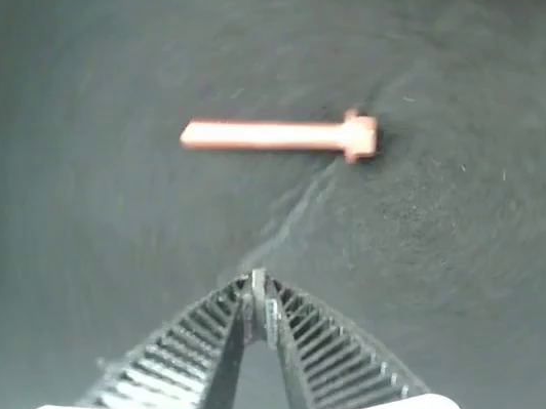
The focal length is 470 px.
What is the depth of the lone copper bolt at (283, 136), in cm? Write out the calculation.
Physical size ≈ 7.4 cm
Edge pixels: (180, 136), (377, 136)
Size in pixels = 377 - 180 = 197 px
Depth = focal length × physical size / size in pixels = 470 × 7.4 / 197 = 17.7 cm
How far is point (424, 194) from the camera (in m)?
0.181
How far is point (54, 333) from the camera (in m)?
0.222
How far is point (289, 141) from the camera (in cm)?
17.5
